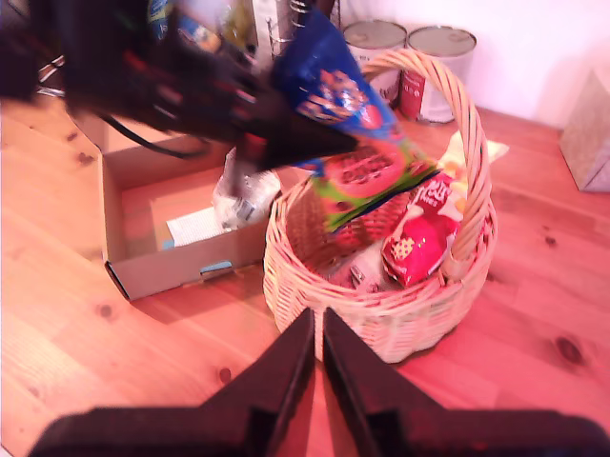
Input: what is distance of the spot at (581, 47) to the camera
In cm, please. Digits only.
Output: 59.2
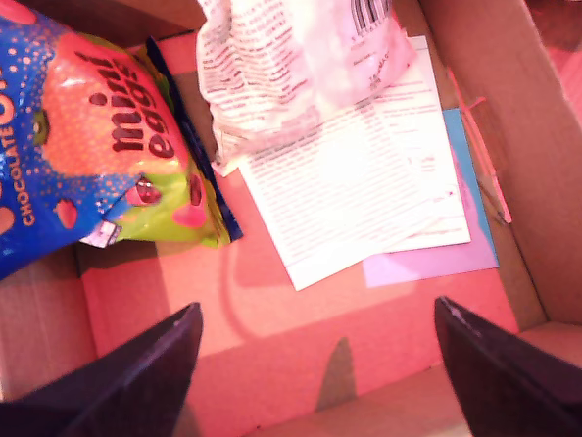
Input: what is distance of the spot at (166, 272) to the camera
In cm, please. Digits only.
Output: 18.3
